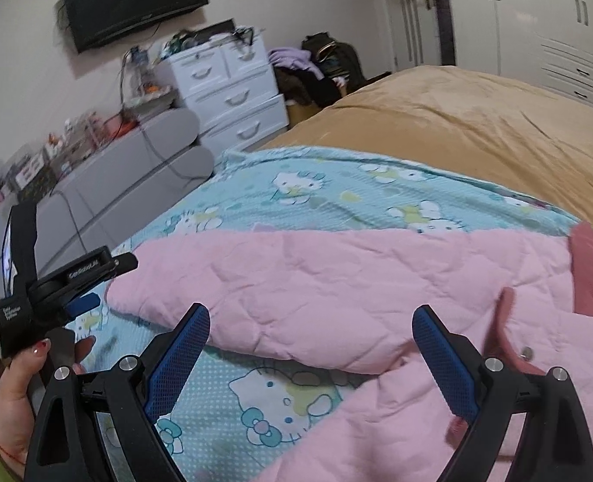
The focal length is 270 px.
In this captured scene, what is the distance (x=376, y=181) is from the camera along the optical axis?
0.43 m

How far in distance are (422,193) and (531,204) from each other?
0.19 metres

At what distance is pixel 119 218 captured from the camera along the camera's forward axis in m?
0.93

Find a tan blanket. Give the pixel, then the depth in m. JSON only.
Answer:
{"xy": [480, 132], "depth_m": 0.490}

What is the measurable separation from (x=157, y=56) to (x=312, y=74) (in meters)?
0.90

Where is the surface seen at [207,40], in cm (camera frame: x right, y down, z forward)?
(-45.8, -98.0, 100.1)

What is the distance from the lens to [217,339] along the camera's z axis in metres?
0.26

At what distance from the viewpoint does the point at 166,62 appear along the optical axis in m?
0.90

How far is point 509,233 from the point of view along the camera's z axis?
10.20 inches

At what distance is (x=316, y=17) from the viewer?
5.475ft

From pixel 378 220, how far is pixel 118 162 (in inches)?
39.13

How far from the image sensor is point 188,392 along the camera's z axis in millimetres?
243

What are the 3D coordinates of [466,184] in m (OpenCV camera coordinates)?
(0.282, -0.093, 0.374)

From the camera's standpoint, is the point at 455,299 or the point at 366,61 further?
the point at 366,61

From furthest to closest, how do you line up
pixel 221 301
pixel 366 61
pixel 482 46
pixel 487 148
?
pixel 366 61
pixel 482 46
pixel 487 148
pixel 221 301

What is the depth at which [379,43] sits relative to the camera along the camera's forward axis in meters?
2.37

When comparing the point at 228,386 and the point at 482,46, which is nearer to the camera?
the point at 228,386

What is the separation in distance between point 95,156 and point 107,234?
33.0 cm
